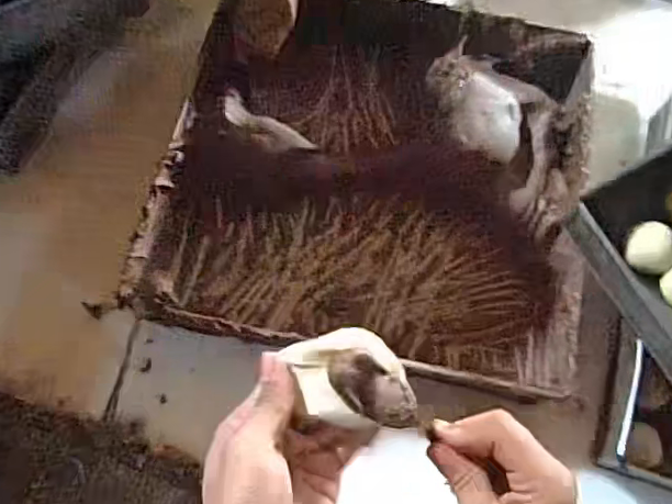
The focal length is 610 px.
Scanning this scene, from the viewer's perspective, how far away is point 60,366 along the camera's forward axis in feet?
2.08

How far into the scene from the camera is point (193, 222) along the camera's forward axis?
637 millimetres

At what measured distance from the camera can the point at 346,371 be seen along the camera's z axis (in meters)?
0.38

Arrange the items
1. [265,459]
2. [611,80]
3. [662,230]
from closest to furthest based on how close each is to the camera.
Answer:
[265,459]
[662,230]
[611,80]

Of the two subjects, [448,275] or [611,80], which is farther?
[611,80]

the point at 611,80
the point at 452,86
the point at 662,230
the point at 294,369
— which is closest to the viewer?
the point at 294,369

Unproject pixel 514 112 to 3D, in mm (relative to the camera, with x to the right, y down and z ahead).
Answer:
(188, -147, 644)

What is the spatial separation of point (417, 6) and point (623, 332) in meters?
0.41

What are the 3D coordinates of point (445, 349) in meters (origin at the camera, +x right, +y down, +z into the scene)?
(0.110, 0.099, 0.614)

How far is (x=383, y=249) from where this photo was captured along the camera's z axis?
0.65 metres

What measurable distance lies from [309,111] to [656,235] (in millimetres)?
386

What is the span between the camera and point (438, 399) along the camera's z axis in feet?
1.97

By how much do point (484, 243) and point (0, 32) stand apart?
531 millimetres

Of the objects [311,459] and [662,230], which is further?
[662,230]

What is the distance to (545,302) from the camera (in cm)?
61.9

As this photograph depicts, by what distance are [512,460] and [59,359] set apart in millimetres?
475

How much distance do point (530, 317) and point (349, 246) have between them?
200 mm

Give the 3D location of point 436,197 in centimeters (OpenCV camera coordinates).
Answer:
(11.1, -6.0, 67.2)

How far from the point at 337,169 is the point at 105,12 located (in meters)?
0.32

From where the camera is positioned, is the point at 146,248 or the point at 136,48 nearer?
the point at 146,248

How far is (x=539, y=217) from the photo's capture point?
61.2 centimetres

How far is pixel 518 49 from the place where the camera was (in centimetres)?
67.5

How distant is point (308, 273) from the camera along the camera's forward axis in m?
0.64
